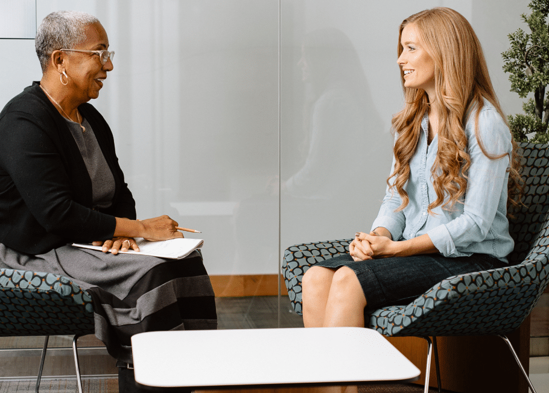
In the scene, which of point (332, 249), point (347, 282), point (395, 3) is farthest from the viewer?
point (395, 3)

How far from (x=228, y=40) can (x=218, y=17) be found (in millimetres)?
121

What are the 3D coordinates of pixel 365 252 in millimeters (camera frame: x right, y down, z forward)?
(326, 199, 2407)

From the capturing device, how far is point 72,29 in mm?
2486

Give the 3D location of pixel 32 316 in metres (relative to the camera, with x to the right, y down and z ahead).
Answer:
(-0.81, 0.40, 2.24)

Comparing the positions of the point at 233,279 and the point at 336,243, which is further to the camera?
the point at 233,279

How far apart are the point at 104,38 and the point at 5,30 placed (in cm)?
92

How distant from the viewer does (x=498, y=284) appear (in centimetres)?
216

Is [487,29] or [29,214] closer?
[29,214]

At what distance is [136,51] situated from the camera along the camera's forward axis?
10.9ft

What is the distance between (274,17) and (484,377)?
6.49 feet

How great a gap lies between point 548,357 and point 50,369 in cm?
238

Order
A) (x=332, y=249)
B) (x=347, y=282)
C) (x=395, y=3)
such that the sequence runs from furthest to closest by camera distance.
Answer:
(x=395, y=3) > (x=332, y=249) > (x=347, y=282)

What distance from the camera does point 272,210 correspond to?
3.50 meters

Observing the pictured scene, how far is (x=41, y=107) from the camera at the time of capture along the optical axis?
2.38 meters

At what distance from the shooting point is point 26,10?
3.21 m

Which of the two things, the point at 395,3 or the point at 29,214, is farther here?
the point at 395,3

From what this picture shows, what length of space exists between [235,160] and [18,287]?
5.04 ft

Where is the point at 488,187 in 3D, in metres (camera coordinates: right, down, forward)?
(0.73, -0.03, 2.31)

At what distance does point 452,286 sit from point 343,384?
2.60ft

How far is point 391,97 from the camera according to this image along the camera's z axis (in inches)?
139

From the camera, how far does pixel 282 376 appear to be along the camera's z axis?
144 centimetres

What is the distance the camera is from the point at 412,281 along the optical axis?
2.27 m
